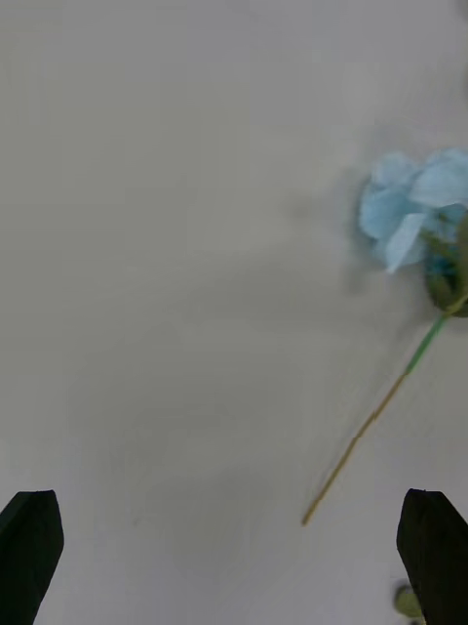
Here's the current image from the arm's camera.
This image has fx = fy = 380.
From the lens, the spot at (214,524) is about 0.252 m away.
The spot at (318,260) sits 0.256 m from the camera.
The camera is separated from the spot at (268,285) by 0.244 m.
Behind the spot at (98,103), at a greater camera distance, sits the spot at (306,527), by 0.096 m.
